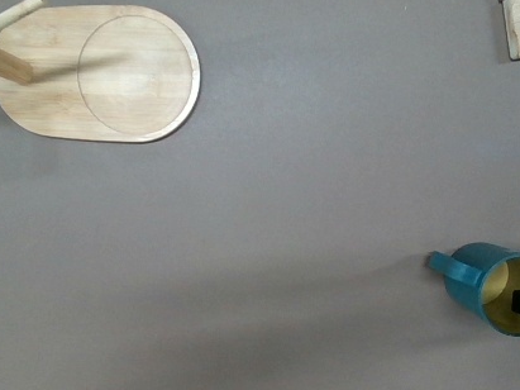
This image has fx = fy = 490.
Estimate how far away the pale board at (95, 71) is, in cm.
49.4
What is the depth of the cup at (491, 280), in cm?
47.0
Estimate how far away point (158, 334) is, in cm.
56.6
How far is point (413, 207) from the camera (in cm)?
54.2
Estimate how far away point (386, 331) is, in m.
0.57
